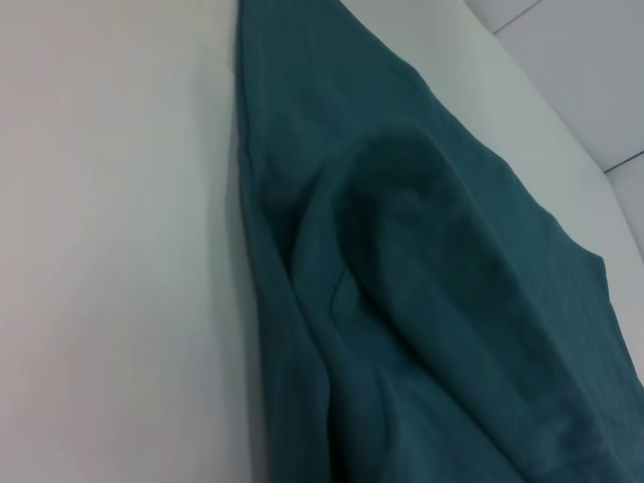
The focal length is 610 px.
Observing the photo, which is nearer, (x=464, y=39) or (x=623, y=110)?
(x=464, y=39)

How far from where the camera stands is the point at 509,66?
86.8 centimetres

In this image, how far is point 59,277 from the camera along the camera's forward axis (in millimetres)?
180

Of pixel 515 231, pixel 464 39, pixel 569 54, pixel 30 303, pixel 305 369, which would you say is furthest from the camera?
pixel 569 54

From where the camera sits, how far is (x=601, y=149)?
1033 millimetres

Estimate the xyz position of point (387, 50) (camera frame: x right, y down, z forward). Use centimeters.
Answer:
(5.6, -15.1, 47.7)

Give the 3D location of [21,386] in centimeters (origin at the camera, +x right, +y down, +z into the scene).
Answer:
(-7.5, 3.6, 15.7)

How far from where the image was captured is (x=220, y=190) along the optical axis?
25.6 cm

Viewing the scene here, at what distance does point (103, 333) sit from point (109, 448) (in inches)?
1.31

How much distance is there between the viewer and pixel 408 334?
276 millimetres

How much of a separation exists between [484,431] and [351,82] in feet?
0.772

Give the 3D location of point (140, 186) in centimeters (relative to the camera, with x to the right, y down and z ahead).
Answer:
(-6.3, -2.1, 22.2)

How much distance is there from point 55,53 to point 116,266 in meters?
0.085

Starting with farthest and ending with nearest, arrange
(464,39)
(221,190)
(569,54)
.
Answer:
1. (569,54)
2. (464,39)
3. (221,190)

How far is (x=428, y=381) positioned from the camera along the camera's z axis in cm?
27.5

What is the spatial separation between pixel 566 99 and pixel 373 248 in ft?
2.622

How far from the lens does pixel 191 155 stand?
0.829ft

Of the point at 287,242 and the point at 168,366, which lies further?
the point at 287,242

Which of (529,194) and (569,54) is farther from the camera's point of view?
(569,54)

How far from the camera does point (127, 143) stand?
228mm

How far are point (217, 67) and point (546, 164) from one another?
1.856 feet

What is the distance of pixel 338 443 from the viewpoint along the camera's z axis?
219mm

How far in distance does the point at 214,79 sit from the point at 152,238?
110 mm
